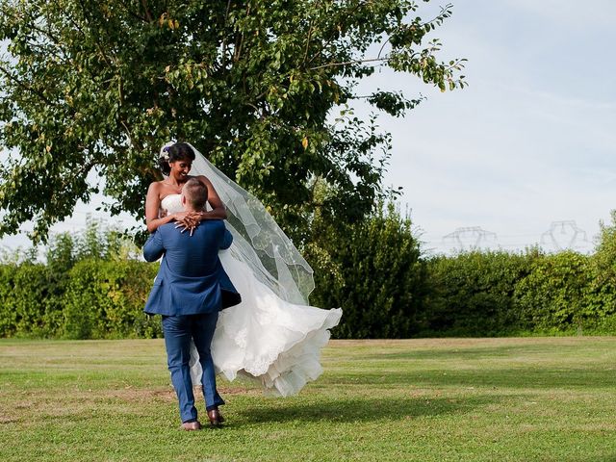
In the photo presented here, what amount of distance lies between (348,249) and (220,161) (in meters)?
19.2

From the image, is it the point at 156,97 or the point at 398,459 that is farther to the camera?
the point at 156,97

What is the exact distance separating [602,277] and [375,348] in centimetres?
1019

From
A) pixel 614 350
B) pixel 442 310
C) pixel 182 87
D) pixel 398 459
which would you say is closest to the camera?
pixel 398 459

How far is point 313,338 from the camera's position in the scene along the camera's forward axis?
351 inches

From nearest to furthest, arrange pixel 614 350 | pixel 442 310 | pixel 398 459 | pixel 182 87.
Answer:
pixel 398 459 < pixel 182 87 < pixel 614 350 < pixel 442 310

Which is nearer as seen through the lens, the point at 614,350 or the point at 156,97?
the point at 156,97

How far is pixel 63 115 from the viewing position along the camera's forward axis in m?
14.4

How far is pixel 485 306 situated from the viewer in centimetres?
3469

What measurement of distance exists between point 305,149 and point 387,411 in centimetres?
476

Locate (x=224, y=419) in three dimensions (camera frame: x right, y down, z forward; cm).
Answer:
(-84, 189, 898)

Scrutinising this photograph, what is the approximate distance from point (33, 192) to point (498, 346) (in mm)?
16917

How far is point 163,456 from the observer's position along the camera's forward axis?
6.91 metres

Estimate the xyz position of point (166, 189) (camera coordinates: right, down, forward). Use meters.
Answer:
(-1.39, -0.41, 8.84)

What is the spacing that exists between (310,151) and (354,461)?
6.90 metres

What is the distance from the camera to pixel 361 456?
6.79m

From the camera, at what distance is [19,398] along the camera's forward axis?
36.0 ft

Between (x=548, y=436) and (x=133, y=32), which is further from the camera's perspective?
(x=133, y=32)

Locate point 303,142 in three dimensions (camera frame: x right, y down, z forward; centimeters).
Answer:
(-6, -127, 1288)

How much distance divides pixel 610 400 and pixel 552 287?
23.9m

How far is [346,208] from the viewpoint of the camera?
663 inches

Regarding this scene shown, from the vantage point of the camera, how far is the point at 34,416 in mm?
9250

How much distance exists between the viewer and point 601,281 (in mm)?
32625
